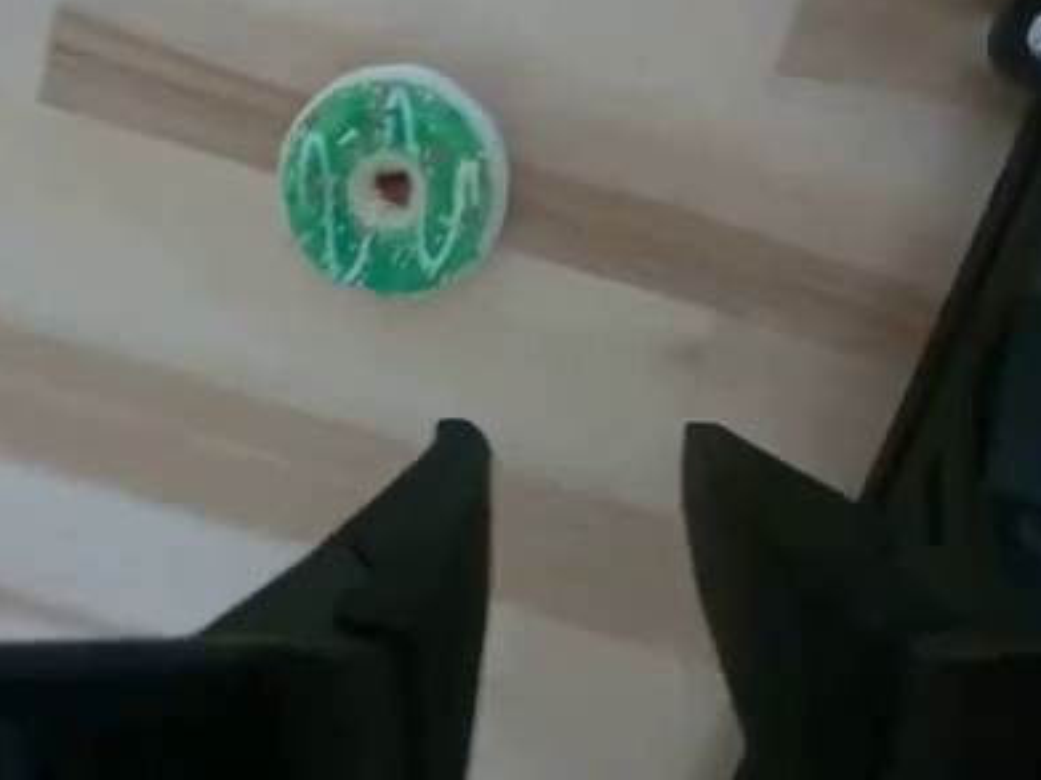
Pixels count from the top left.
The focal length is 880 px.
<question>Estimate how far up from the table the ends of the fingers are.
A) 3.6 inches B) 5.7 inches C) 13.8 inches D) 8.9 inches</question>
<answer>A)</answer>
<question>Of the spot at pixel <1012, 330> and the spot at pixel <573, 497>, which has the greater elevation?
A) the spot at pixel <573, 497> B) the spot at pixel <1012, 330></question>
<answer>B)</answer>
